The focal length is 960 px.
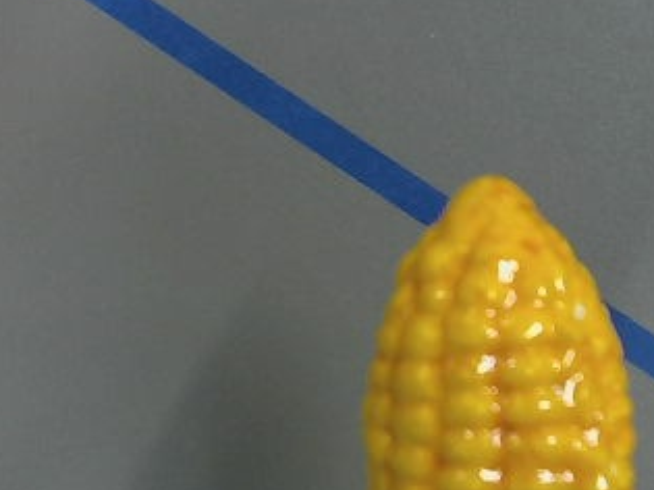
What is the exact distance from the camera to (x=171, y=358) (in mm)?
275

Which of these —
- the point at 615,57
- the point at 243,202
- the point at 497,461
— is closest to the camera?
the point at 497,461

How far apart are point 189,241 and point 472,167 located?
8.1 centimetres

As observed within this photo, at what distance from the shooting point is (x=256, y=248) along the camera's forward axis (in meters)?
0.267

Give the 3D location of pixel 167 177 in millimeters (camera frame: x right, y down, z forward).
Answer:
(-44, -19, 269)

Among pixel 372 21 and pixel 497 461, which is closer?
pixel 497 461

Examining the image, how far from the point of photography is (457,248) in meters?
0.152

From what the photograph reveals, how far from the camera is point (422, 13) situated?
25.3 cm

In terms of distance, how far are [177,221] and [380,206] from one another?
0.057 metres

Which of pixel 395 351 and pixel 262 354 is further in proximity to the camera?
pixel 262 354

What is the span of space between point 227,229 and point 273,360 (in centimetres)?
3.9

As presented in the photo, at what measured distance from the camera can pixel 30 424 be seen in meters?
0.284

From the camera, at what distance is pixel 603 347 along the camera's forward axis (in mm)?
146

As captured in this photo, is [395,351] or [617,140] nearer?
[395,351]

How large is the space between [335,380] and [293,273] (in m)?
0.032

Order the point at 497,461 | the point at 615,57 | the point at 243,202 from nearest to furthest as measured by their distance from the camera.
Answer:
the point at 497,461
the point at 615,57
the point at 243,202

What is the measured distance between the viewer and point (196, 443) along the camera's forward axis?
0.277 metres

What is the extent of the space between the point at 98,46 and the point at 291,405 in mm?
112

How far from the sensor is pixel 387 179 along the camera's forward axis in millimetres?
259

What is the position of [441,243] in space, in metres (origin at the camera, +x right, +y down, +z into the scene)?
(0.019, 0.000, 0.155)

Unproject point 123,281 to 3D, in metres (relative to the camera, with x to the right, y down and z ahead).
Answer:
(-0.056, 0.010, 0.274)

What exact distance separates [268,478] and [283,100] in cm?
10.6

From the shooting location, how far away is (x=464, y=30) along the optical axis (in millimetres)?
252
